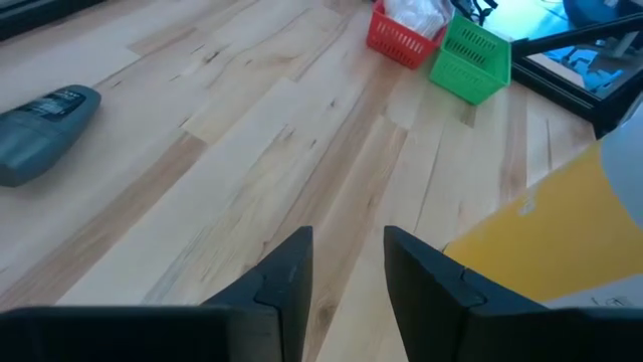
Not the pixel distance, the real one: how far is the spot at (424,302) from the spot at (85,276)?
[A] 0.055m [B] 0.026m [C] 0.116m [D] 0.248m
[D] 0.248m
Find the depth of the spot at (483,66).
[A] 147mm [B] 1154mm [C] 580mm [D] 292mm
[C] 580mm
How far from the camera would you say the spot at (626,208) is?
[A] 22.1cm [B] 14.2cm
[B] 14.2cm
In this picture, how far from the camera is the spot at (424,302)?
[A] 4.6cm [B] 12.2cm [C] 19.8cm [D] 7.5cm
[D] 7.5cm
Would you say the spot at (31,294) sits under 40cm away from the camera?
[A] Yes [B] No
[A] Yes
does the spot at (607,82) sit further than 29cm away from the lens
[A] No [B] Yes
[B] Yes
